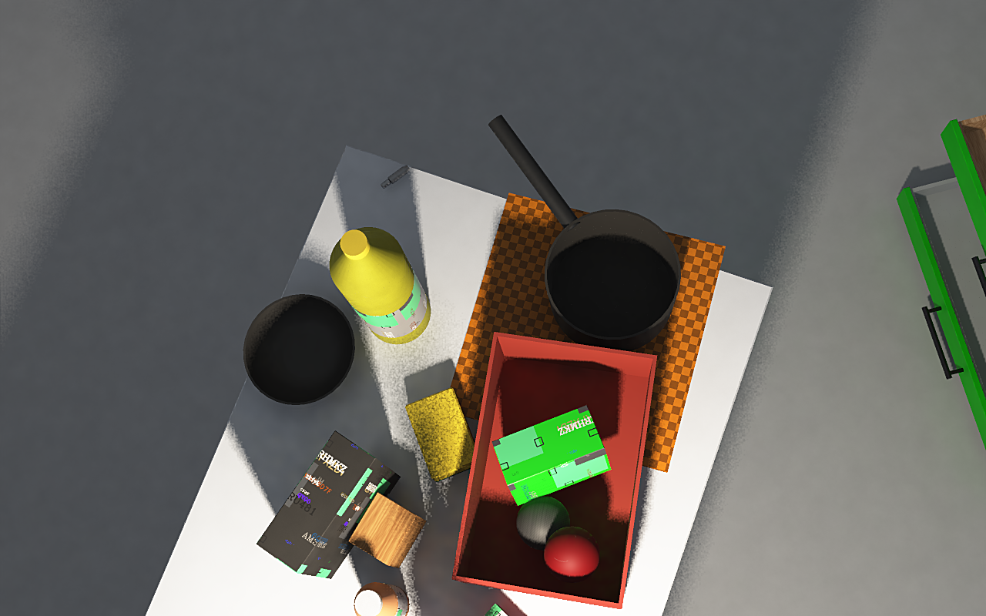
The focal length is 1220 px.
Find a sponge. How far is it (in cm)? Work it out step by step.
Position in the image: (442, 433)
Edges: (428, 395), (458, 472)
Size in the image = √((458 - 428)² + (472 - 395)²) = 83 px
Physical size ≈ 10.5 cm
Depth = focal length × physical size / size in the image = 1220 × 10.5 / 83 = 154.3 cm
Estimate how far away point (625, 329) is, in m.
1.600
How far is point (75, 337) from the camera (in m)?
2.578
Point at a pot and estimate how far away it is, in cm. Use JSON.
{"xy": [602, 266], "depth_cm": 162.4}
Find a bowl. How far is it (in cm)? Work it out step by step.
Position in the image: (299, 349)
Edges: (243, 349), (354, 349)
Size in the image = 354 - 243 = 111 px
Physical size ≈ 14.6 cm
Depth = focal length × physical size / size in the image = 1220 × 14.6 / 111 = 160.5 cm
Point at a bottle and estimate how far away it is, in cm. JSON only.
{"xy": [381, 600], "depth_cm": 140.2}
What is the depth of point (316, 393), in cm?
160.1
